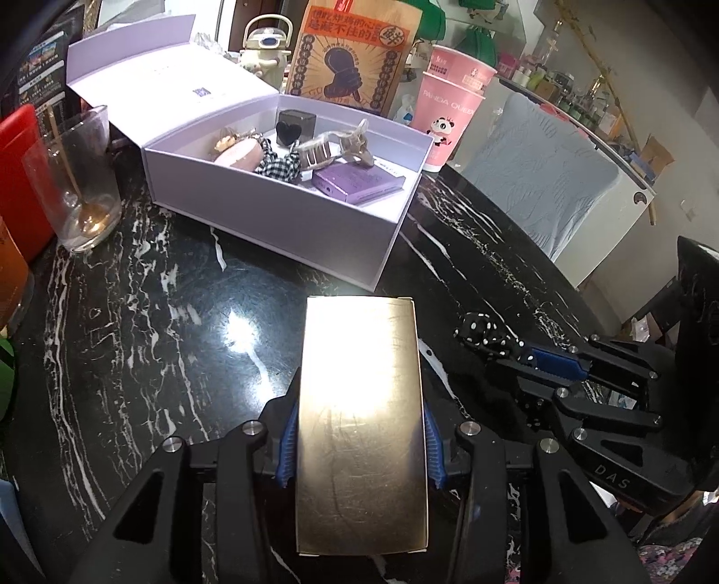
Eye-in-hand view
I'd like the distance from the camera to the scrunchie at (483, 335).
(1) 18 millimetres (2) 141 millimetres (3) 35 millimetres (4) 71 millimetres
(2)

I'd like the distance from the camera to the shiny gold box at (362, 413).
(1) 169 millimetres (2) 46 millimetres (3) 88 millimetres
(3)

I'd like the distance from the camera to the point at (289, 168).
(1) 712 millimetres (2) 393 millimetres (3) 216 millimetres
(3)

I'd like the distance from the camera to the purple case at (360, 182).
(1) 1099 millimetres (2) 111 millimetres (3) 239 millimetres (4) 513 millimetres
(3)

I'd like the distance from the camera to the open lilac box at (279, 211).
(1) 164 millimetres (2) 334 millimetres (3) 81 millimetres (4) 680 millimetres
(1)

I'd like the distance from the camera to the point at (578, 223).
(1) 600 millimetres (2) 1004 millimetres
(1)

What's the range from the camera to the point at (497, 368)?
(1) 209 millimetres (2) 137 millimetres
(2)

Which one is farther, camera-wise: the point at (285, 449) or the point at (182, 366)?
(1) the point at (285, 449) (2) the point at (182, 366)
(2)

